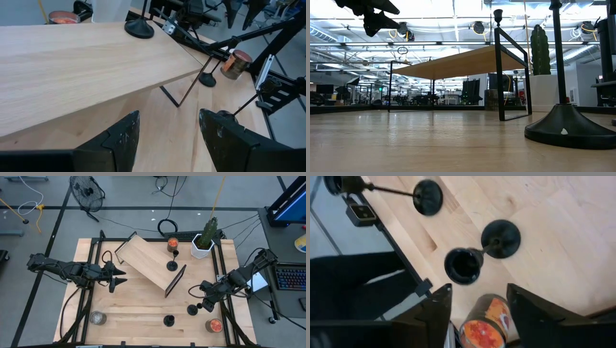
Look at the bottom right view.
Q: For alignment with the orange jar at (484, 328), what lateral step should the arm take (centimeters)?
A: right by 2.1
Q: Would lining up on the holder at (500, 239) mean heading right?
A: yes
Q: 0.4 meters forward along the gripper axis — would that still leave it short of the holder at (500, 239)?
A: no
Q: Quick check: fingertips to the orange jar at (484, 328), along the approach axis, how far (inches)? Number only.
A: 3.7
